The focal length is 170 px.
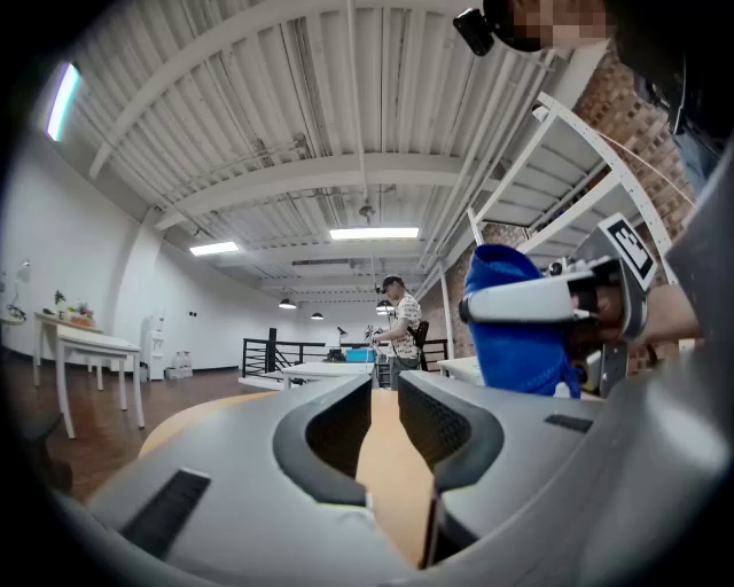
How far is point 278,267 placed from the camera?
3.674 m

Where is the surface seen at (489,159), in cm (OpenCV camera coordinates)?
(110.7, -128.0, 127.6)

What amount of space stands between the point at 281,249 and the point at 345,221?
147.8 centimetres

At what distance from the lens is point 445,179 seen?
1.554 m

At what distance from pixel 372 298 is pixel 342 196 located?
8.837ft

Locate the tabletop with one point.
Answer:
(390, 470)

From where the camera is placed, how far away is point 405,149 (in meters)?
1.544

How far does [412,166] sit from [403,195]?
647mm

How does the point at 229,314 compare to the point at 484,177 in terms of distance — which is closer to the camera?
the point at 484,177

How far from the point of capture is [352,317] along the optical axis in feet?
14.049

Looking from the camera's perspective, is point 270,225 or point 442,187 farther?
point 270,225

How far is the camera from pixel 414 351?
133.1cm

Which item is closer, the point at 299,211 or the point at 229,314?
the point at 299,211

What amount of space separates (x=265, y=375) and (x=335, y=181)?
335.3cm

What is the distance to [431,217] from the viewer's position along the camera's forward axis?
2517 mm

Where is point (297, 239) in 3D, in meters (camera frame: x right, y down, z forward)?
(-1.450, -0.943, 2.963)

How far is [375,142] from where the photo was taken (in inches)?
58.32

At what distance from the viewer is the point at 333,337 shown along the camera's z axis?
2.132 m
